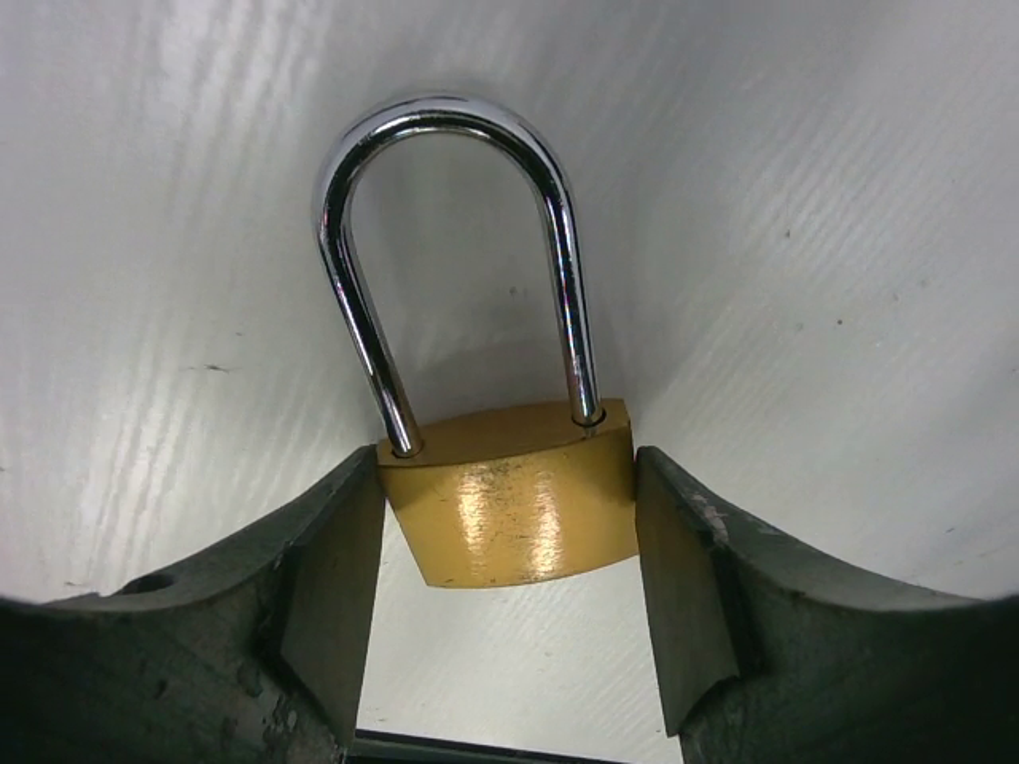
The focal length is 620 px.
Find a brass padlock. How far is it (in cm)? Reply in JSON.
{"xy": [515, 494], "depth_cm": 13.8}
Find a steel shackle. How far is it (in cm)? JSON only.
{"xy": [462, 115], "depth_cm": 10.6}
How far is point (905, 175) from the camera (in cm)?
12.3
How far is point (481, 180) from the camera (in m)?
0.12
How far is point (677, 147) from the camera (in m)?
0.12
